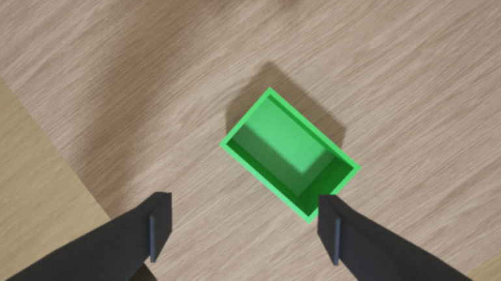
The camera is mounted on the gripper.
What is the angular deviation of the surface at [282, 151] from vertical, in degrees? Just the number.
90

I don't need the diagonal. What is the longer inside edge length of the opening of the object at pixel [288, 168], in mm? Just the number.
150

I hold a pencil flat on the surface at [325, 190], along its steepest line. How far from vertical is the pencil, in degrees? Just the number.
0

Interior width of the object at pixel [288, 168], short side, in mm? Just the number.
90

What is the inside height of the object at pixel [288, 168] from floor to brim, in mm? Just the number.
96

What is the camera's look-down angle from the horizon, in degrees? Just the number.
84

